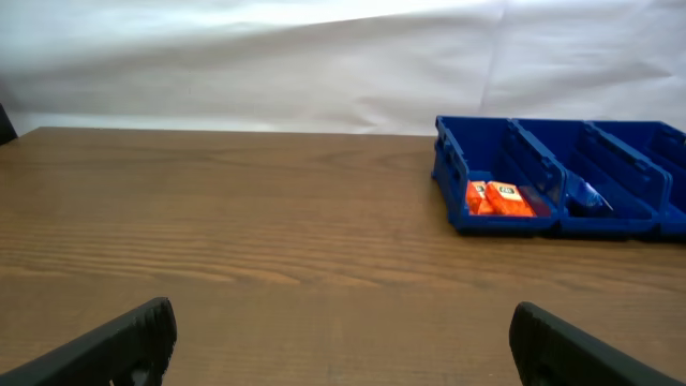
- Along the approach direction, how far must the gripper still advance to reach the blue packet?
(A) 160 mm
(B) 281 mm
- B
- Along the approach direction, how far must the gripper still advance to reach the orange box at (504, 196)?
(A) 176 mm
(B) 281 mm
(C) 446 mm
- B
- L/R offset to the blue packet from the tips?
(A) 259 mm to the left
(B) 259 mm to the right
- B
- Looking at the image, how far left or right of the fingertips is the orange box at (504, 196)?
(A) 168 mm to the right
(B) 168 mm to the left
- A
